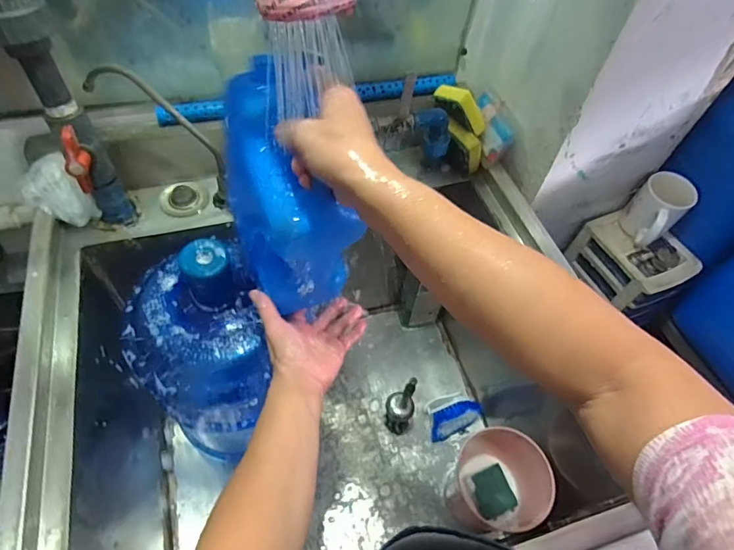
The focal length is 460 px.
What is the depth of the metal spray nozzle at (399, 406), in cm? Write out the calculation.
Opposite edges: (409, 379), (403, 433)
Real size ≈ 10.1 cm
Size in pixels = √((409 - 403)² + (433 - 379)²) = 54 px
Distance from the camera = focal length × real size / size in pixels = 460 × 10.1 / 54 = 86.0 cm
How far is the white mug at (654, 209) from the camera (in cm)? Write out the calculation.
Opposite edges: (626, 234), (685, 177)
Real size ≈ 13.9 cm
Size in pixels = √((685 - 626)² + (234 - 177)²) = 82 px
Distance from the camera = focal length × real size / size in pixels = 460 × 13.9 / 82 = 78.0 cm
